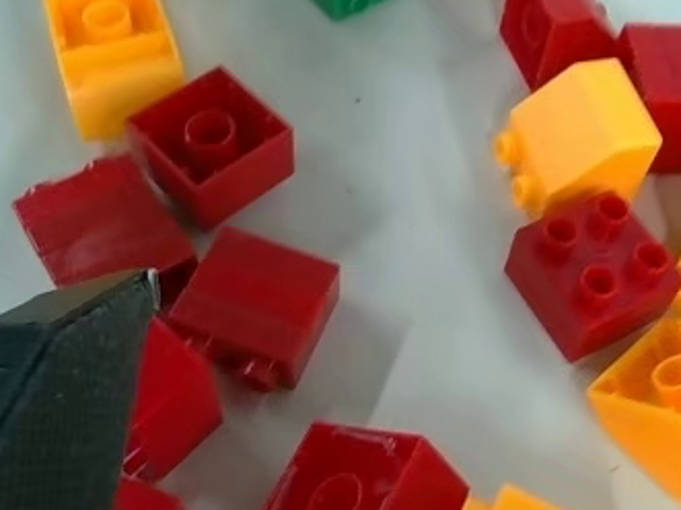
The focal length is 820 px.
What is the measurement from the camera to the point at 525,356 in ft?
0.634

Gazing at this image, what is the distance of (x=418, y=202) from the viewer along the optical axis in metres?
0.219

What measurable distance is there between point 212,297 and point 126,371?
0.286 feet

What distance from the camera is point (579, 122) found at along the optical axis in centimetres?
20.0

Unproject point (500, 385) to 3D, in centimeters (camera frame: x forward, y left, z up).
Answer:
(18.9, -3.8, -3.0)

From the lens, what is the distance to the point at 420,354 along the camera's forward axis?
0.636ft

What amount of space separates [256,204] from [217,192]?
0.70 inches

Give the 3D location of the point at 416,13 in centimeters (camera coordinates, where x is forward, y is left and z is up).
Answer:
(25.8, -2.5, 7.8)

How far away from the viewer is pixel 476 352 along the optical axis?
194 millimetres

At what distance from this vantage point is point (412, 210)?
0.711ft

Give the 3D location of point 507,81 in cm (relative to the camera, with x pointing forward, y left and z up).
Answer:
(24.4, -5.1, 5.3)

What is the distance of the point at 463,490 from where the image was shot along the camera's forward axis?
0.154 metres

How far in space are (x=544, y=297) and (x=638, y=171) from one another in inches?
1.68

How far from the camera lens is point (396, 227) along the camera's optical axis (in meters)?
0.213

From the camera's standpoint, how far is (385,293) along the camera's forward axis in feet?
0.665

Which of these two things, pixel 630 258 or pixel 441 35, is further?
pixel 441 35

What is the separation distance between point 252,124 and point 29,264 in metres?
0.064

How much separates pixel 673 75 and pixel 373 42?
9.1cm

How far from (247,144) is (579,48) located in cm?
9.6

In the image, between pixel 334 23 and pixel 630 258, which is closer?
pixel 630 258
